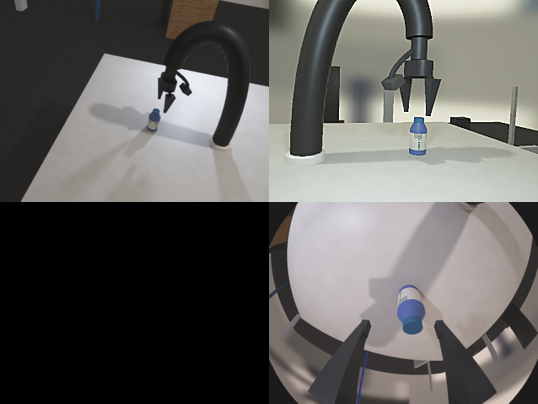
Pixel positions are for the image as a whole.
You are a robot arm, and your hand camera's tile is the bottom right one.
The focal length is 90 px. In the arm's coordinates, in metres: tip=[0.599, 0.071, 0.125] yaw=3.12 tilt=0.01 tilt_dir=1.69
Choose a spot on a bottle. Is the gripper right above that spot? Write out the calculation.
Bottle: pixel (410, 310)
Where the gripper would land: (402, 284)
Gap right in the picture ≈ 0.012 m
Gap up in the picture ≈ -0.008 m
Picture right, in the arm's axes = (cos(yaw), sin(yaw)) = (cos(3.12), sin(3.12)) = (-1.000, 0.022)
Picture up, in the arm's axes = (-sin(yaw), cos(yaw)) = (-0.022, -1.000)
Move = gap right * picture right + gap up * picture up = 0.012 * (-1.000, 0.022) + (-0.008) * (-0.022, -1.000) = (-0.012, 0.008) m
New position = tip + move = (0.599, 0.071) + (-0.012, 0.008) = (0.587, 0.079) m
Distance to move = sqrt((-0.012)^2 + 0.008^2) = 0.014 m
Lined up (within 0.02 m)? 0.014 < 0.02, so yes
